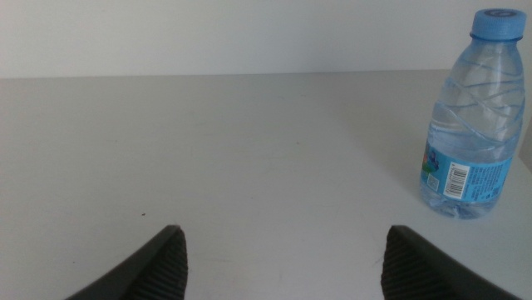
**Q: in the tool frame, how should the end effector translate to align with the blue cap?
(A) right: 0.145 m / down: 0.063 m
(B) left: 0.145 m / up: 0.063 m
(C) right: 0.145 m / up: 0.063 m
(D) left: 0.145 m / down: 0.063 m**
(C) right: 0.145 m / up: 0.063 m

**Q: in the tool frame, how should the end effector translate to align with the bottle?
(A) left: 0.148 m / up: 0.004 m
(B) right: 0.148 m / up: 0.004 m**
(B) right: 0.148 m / up: 0.004 m

**How much reach is still needed along the approach axis to get level with the bottle?
(A) 0.086 m
(B) 0.169 m**
(B) 0.169 m

